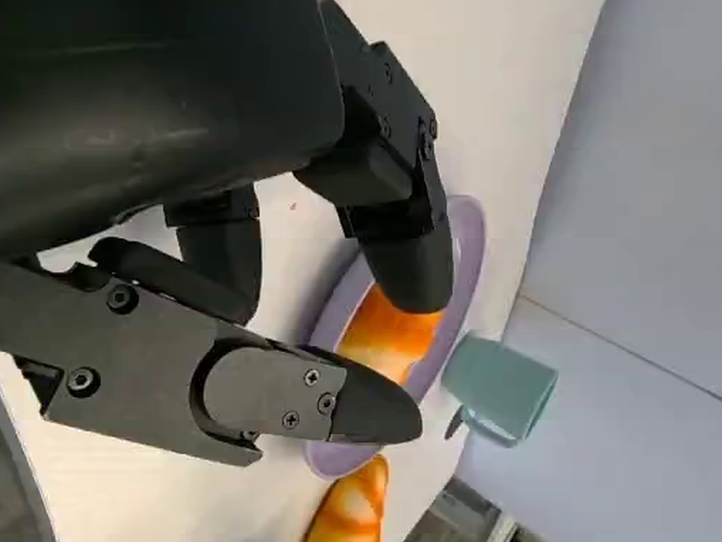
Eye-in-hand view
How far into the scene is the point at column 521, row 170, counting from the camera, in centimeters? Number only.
51.6
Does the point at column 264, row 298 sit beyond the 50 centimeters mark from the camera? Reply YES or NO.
NO
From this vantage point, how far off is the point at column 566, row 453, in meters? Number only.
0.742
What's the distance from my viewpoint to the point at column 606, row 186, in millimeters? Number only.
572
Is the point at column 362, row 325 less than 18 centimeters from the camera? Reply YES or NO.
NO
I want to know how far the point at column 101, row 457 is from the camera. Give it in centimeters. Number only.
21.1
